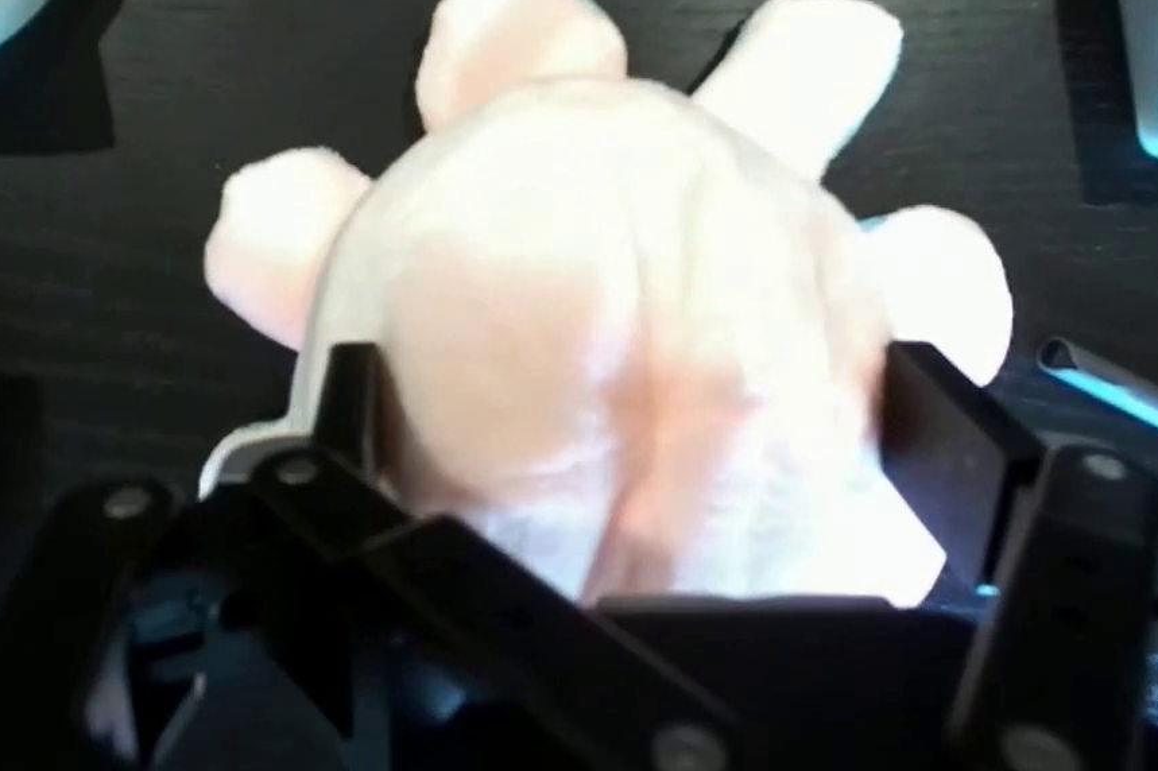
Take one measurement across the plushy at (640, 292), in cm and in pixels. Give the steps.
Actual size ≈ 17.6 cm
Opposite edges: (206, 259), (1011, 321)
Size in the image = sqrt((1011 - 206)^2 + (321 - 259)^2) = 807 px
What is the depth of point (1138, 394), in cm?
22.5
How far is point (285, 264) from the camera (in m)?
0.213
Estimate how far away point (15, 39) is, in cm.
22.8
